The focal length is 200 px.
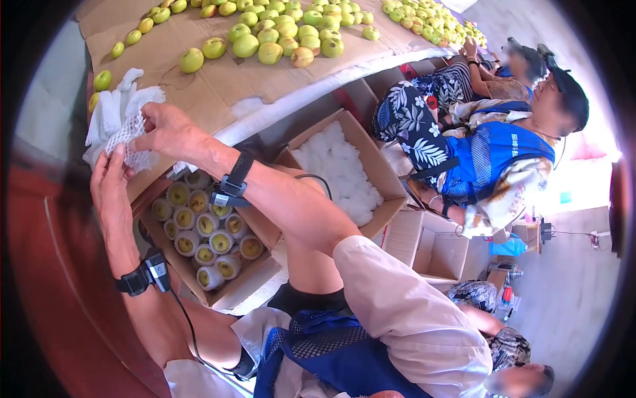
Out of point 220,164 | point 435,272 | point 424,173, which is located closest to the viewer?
point 220,164

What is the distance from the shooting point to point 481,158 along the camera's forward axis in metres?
0.456

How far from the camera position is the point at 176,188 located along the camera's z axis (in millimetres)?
547

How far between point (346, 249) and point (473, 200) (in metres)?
0.596

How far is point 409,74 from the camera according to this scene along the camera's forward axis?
1071 millimetres

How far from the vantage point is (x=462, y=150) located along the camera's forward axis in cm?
52.6

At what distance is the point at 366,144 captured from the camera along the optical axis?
2.308 feet

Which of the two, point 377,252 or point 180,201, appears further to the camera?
point 180,201

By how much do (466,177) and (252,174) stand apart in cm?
65.3

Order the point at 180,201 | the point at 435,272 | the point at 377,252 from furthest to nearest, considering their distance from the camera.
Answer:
1. the point at 435,272
2. the point at 180,201
3. the point at 377,252

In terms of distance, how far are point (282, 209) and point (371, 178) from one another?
23.25 inches

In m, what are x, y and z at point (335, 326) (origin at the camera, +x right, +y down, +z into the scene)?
(0.036, 0.217, 0.321)

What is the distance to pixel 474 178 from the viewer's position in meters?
0.504

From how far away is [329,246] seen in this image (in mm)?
308

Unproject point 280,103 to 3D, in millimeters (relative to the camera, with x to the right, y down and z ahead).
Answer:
(-80, -235, 418)

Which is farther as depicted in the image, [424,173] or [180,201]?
[424,173]

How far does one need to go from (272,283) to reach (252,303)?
0.415ft

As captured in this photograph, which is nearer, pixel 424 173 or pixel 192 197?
pixel 192 197

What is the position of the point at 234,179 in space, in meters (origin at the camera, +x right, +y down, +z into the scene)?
(-0.108, -0.035, 0.253)

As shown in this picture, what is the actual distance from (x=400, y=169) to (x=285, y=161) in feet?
2.194

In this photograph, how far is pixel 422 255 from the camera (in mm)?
1002

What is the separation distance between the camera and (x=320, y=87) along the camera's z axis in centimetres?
44.9

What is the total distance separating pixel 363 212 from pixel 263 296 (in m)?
0.526
